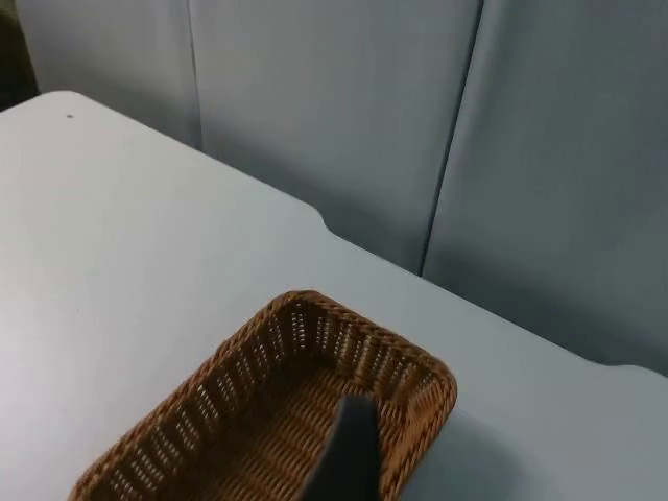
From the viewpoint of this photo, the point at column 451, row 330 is 711 millimeters away.
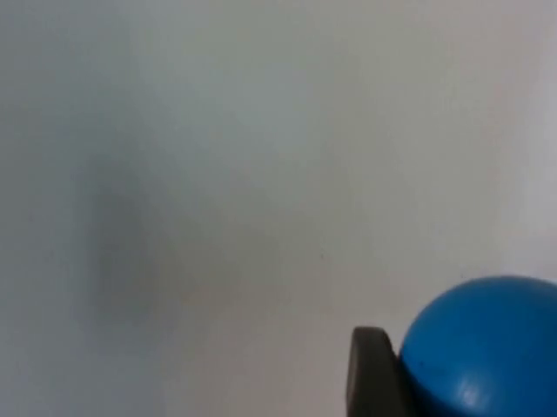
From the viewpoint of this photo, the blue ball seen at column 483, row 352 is 94 millimeters away.
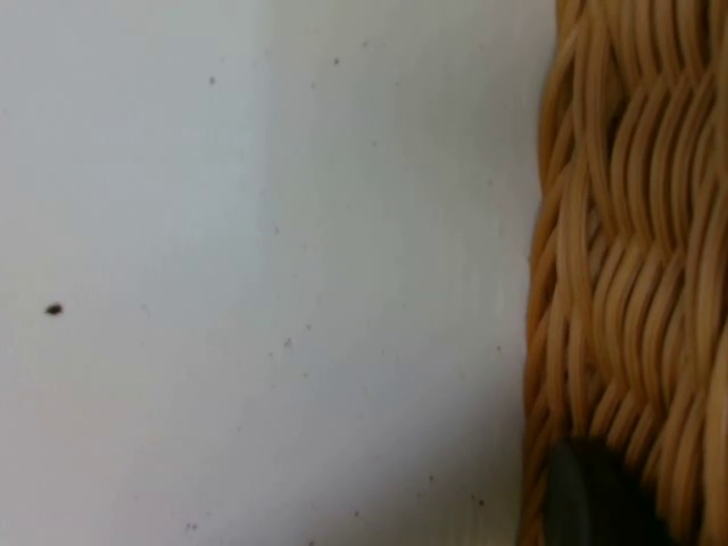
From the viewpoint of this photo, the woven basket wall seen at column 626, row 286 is 139 millimeters away.
